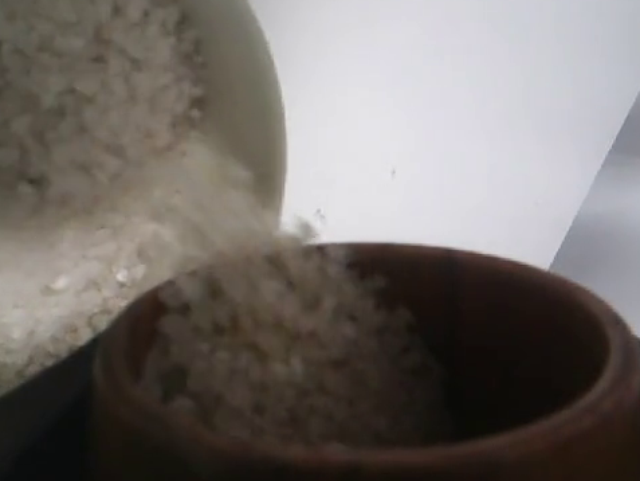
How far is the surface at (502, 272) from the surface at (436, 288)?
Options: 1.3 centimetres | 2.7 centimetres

1.3 centimetres

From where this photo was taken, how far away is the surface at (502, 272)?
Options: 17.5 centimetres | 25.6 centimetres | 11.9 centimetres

11.9 centimetres

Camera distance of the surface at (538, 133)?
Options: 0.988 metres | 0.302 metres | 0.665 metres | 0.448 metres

0.448 metres

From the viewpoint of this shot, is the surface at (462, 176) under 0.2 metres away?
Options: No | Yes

No

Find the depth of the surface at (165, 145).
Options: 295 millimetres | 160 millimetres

160 millimetres

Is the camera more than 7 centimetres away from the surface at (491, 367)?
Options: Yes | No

Yes

